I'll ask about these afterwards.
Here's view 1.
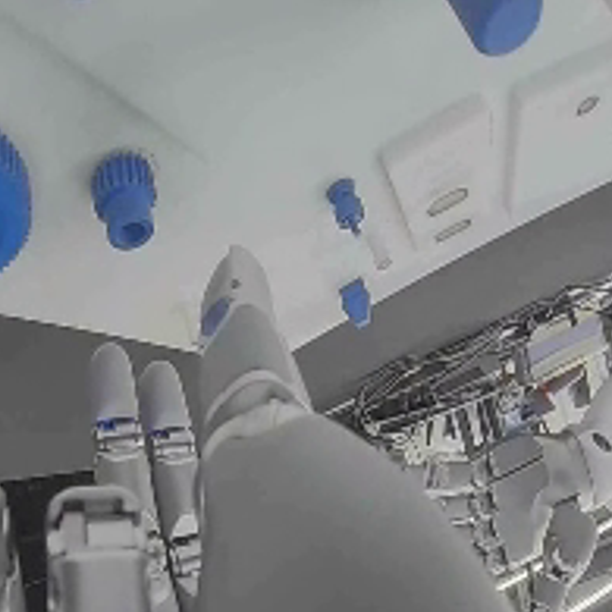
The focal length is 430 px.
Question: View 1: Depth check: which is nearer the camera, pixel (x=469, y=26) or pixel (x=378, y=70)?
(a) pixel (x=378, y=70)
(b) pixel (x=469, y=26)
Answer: (b) pixel (x=469, y=26)

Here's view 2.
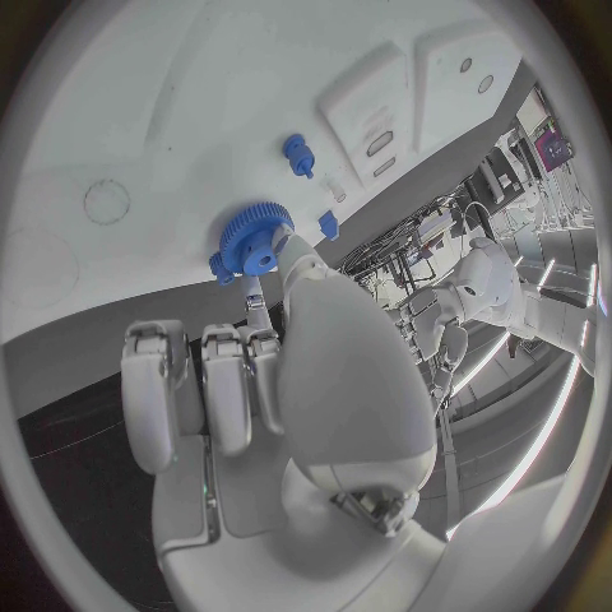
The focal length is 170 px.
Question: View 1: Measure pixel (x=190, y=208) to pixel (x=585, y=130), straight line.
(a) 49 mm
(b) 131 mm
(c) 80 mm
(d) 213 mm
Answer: (d) 213 mm

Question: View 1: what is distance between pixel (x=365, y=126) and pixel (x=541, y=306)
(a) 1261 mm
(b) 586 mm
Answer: (b) 586 mm

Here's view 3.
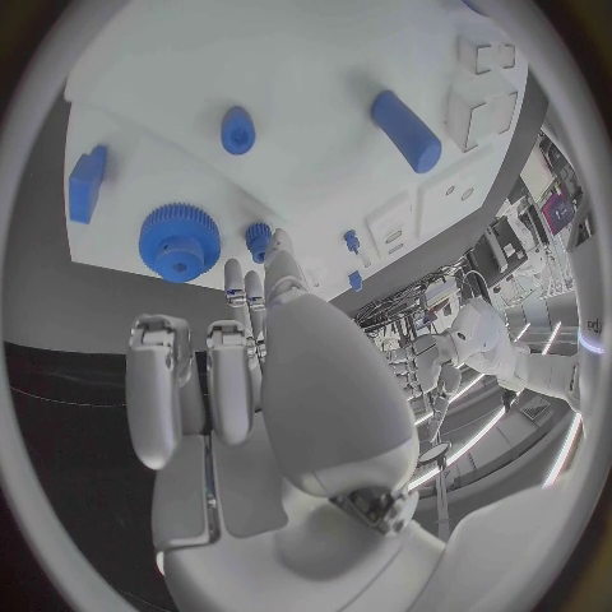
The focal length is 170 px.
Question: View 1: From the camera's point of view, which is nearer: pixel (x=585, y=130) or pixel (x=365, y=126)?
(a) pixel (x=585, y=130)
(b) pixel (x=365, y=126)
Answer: (b) pixel (x=365, y=126)

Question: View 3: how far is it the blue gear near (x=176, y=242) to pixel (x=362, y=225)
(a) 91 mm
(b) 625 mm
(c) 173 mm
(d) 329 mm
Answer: (c) 173 mm

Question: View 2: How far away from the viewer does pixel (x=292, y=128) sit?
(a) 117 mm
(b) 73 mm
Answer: (b) 73 mm

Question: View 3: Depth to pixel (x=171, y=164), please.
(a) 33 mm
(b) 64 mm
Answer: (b) 64 mm

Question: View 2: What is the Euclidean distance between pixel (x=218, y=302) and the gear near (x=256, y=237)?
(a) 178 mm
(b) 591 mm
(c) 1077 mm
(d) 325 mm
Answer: (a) 178 mm

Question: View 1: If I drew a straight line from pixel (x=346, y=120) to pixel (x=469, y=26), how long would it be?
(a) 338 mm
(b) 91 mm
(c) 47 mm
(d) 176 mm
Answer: (b) 91 mm

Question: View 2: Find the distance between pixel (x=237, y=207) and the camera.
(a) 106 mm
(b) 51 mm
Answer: (a) 106 mm

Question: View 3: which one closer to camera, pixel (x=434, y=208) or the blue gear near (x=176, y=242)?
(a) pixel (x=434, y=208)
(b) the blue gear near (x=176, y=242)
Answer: (b) the blue gear near (x=176, y=242)

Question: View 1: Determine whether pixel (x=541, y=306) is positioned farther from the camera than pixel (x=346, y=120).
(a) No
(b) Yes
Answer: (b) Yes

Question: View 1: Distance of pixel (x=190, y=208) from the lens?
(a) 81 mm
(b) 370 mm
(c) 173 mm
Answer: (c) 173 mm

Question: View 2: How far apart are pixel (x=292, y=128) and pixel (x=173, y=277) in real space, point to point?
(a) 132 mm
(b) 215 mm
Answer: (a) 132 mm

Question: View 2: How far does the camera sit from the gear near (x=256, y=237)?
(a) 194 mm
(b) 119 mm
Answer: (b) 119 mm

